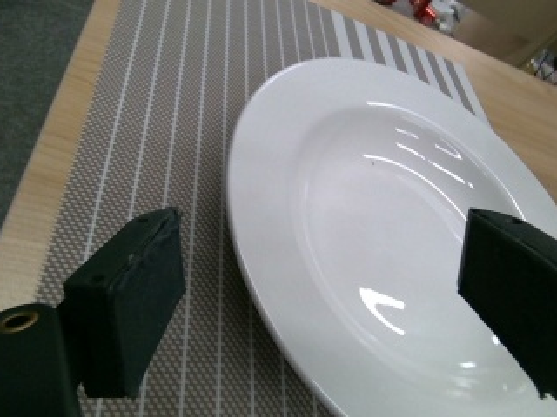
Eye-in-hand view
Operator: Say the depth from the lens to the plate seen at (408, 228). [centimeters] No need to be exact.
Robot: 21 centimeters
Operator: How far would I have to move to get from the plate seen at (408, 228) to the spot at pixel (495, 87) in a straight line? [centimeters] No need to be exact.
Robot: 25 centimeters
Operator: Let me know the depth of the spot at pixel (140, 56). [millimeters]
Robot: 201 millimeters
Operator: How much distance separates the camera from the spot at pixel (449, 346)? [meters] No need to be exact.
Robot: 0.18 meters
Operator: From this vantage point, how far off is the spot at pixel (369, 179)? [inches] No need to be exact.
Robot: 8 inches
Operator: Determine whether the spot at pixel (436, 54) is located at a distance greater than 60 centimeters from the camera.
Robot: No
